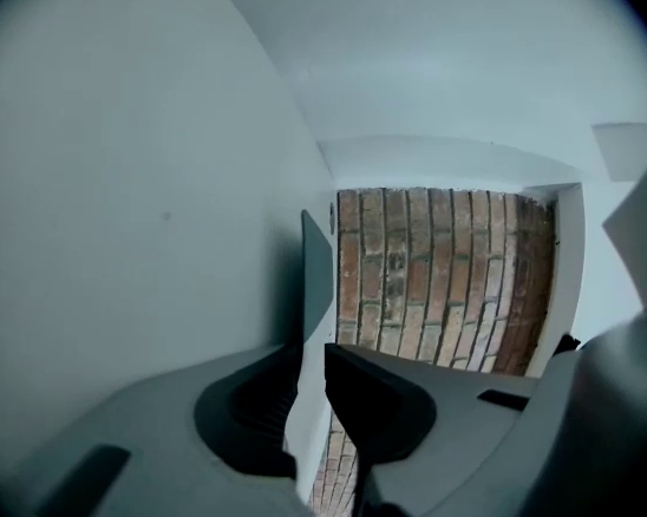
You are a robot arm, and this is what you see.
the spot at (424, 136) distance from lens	224 mm
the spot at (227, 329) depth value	74 mm
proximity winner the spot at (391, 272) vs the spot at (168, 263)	the spot at (168, 263)
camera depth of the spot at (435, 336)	433 mm
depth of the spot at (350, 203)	442 mm
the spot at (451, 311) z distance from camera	420 mm
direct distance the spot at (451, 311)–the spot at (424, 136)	425 mm
